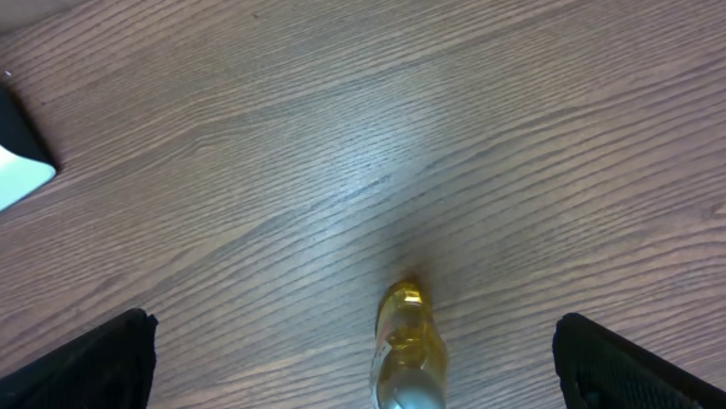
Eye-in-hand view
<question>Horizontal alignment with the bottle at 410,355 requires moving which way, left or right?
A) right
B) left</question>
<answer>A</answer>
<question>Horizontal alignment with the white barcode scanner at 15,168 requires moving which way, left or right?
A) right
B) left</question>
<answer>B</answer>
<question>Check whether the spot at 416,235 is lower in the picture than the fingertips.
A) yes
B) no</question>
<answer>B</answer>
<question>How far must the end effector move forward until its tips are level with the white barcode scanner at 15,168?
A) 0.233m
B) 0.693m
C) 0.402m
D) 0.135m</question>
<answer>A</answer>
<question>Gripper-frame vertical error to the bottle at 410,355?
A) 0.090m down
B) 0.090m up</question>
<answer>A</answer>
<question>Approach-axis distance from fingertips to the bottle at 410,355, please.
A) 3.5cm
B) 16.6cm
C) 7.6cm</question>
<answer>C</answer>
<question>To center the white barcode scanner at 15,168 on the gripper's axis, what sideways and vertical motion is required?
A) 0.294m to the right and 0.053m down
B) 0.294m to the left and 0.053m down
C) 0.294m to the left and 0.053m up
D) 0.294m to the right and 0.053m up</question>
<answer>B</answer>
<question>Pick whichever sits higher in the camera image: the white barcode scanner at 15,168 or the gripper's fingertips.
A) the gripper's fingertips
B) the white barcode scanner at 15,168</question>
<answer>B</answer>
